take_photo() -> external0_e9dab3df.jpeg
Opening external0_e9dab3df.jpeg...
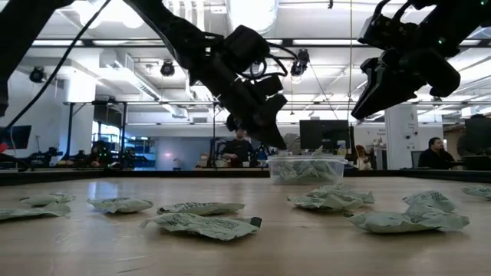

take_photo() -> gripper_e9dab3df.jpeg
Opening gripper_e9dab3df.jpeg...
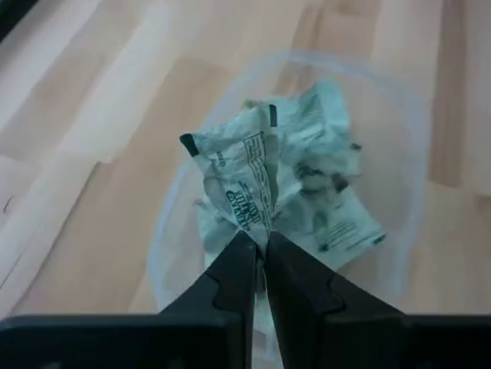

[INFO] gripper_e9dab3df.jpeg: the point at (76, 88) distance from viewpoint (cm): 22.6
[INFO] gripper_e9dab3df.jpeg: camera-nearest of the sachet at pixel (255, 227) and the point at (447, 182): sachet at pixel (255, 227)
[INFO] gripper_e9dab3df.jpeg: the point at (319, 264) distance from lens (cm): 8.0
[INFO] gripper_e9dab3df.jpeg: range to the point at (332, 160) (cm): 16.9
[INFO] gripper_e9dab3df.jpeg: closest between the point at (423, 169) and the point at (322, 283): point at (322, 283)
